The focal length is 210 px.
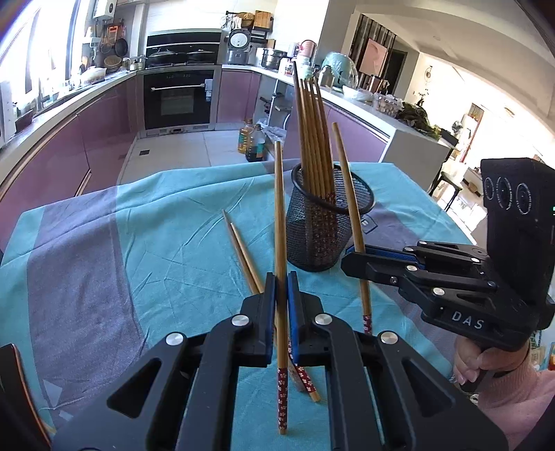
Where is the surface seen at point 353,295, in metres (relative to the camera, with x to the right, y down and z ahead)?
(0.084, 0.080, 0.224)

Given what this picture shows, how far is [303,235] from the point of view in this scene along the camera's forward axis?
0.22 metres

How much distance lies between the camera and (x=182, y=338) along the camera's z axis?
0.209ft

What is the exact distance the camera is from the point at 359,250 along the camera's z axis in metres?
0.14

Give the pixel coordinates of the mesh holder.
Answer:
[322, 229]

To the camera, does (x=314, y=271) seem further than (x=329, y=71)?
No

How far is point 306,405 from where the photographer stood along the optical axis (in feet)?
0.43

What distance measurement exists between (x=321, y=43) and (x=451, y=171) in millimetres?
4018

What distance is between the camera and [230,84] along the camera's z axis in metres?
1.82

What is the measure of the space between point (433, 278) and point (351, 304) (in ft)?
0.43

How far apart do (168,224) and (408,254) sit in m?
0.26

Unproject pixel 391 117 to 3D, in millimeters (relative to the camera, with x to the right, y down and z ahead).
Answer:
(531, -509, 825)

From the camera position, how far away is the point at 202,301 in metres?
0.19

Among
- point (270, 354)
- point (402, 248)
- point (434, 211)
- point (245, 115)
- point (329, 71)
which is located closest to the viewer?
point (270, 354)

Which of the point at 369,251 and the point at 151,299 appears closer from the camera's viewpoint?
the point at 369,251

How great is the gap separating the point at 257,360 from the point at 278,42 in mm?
2748

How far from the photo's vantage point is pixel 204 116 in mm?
1990

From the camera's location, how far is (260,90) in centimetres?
178.0
